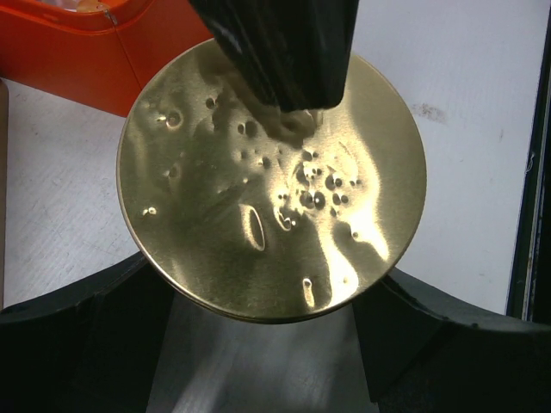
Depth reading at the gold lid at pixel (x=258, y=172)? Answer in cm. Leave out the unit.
8.6
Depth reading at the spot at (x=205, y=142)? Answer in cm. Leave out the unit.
8.8
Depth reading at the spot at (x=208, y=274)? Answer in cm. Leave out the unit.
7.9
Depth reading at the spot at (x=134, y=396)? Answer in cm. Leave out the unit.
10.4
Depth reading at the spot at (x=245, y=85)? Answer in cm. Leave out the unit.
9.3
